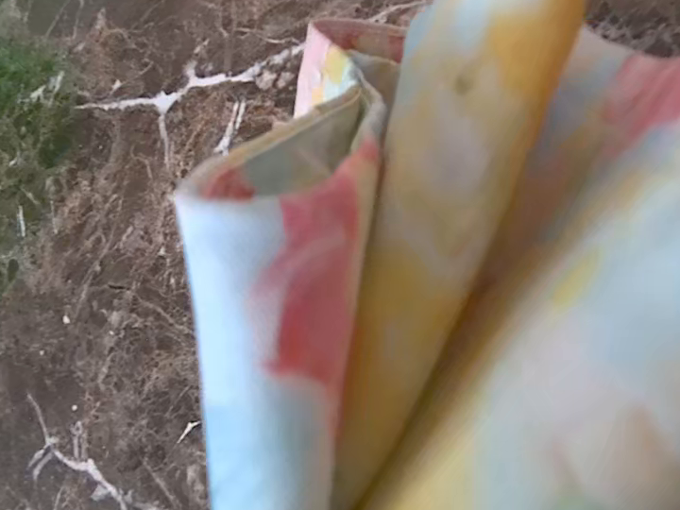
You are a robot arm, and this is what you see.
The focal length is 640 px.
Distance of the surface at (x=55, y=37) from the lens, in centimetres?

49.0 cm

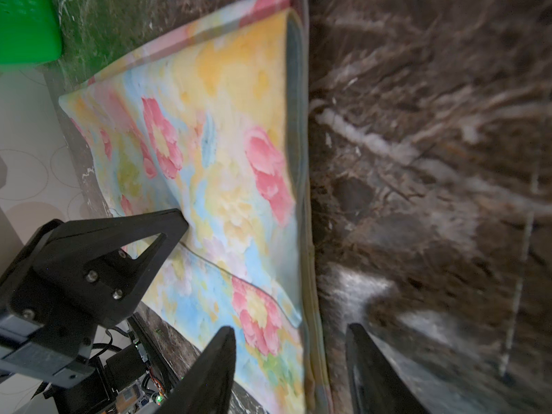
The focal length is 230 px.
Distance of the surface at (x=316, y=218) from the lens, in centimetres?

10.1 cm

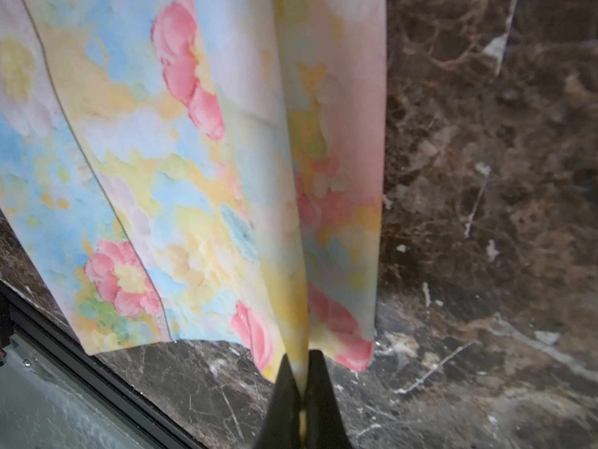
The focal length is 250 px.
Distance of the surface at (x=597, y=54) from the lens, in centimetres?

6.3 cm

